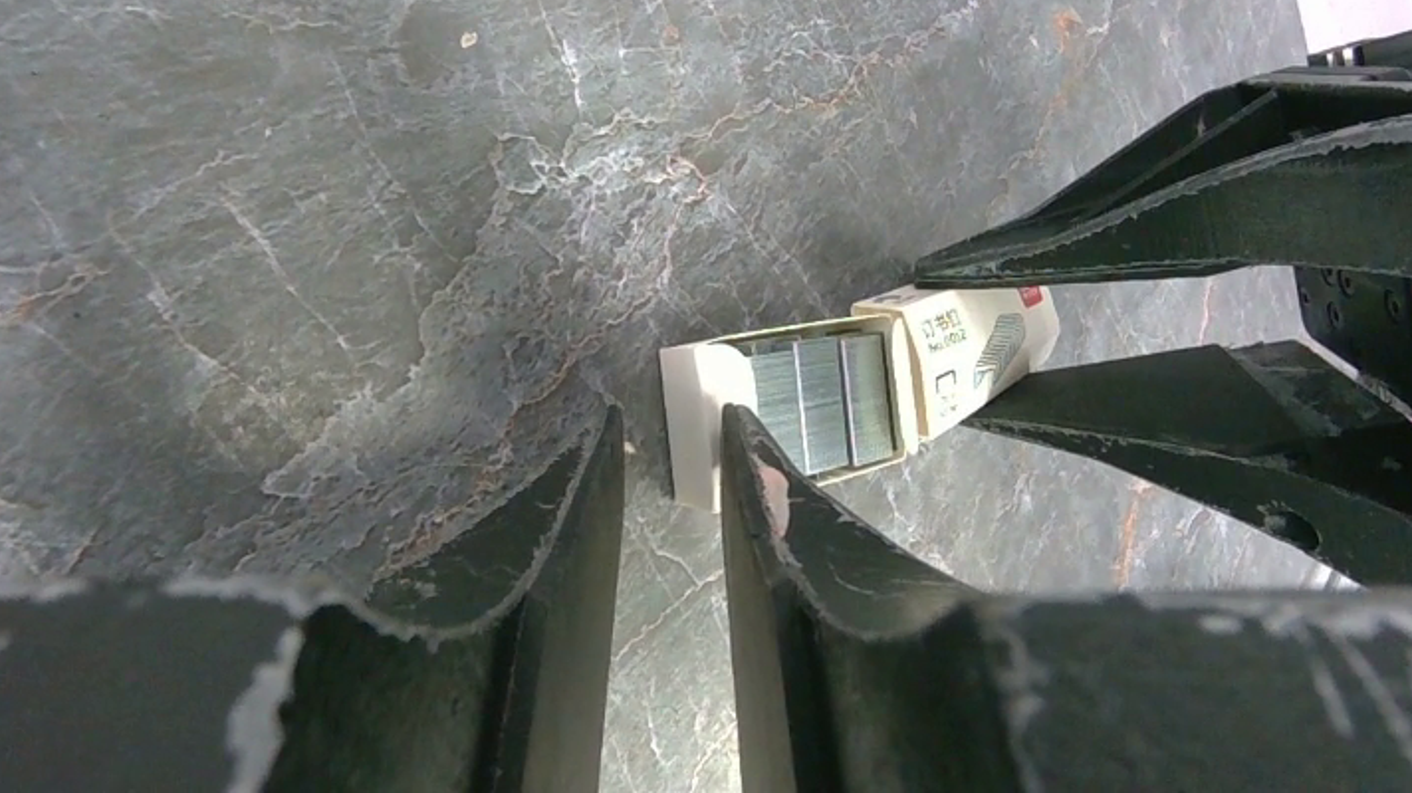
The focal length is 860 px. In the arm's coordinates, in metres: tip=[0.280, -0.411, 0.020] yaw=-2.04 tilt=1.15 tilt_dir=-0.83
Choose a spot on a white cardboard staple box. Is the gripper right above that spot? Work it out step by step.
White cardboard staple box: at (964, 338)
Spot straight below the gripper: (632, 427)
Gap right in the picture ~ 0.077 m
Gap up in the picture ~ 0.021 m
Picture right, in the arm's axes = (cos(yaw), sin(yaw)) = (cos(-2.04), sin(-2.04)) = (-0.452, -0.892)
Picture up, in the arm's axes = (-sin(yaw), cos(yaw)) = (0.892, -0.452)
Move = gap right * picture right + gap up * picture up = 0.077 * (-0.452, -0.892) + 0.021 * (0.892, -0.452) = (-0.016, -0.078) m
New position = tip + move = (0.280, -0.411) + (-0.016, -0.078) = (0.264, -0.489) m
Length of the move = sqrt((-0.016)**2 + (-0.078)**2) = 0.080 m
Lined up (within 0.02 m)? 0.080 >= 0.02, so no
